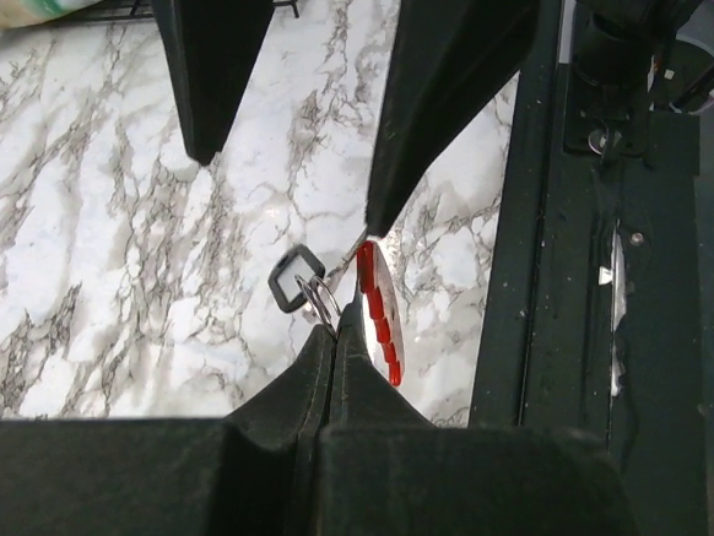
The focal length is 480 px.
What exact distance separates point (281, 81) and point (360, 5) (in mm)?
137

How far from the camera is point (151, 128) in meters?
0.530

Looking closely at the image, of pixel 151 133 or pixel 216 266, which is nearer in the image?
pixel 216 266

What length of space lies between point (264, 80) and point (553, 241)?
351 millimetres

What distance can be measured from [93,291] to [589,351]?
1.454ft

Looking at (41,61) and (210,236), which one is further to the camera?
(41,61)

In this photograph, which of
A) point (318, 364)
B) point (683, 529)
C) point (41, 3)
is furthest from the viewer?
point (41, 3)

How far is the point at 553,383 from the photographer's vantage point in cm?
36.6

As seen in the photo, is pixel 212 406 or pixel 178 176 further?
pixel 178 176

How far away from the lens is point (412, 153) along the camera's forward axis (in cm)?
13.6

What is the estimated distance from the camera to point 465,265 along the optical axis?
414mm

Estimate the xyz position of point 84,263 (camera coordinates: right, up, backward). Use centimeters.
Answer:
(-26.9, 0.5, -47.1)

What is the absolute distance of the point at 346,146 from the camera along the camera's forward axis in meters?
0.482

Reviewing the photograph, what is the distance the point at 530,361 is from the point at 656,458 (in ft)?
0.348

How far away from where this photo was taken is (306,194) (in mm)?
466

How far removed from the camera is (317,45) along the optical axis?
0.545 m

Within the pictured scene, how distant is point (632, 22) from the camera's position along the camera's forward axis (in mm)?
367

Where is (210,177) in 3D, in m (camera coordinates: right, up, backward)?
(-0.150, 0.092, -0.492)

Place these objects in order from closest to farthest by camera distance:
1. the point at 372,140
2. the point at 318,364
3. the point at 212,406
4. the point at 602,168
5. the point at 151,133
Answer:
the point at 318,364 < the point at 212,406 < the point at 602,168 < the point at 372,140 < the point at 151,133

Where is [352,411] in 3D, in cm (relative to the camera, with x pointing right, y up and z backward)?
(-0.1, -2.4, -8.2)

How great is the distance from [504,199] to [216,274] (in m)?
0.274

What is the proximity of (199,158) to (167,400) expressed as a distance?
0.296 m

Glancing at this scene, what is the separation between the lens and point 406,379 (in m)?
0.382
